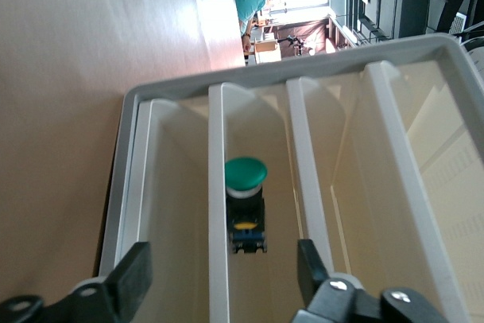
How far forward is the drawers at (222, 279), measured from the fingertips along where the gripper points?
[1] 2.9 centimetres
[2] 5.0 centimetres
[1] 2.9 centimetres
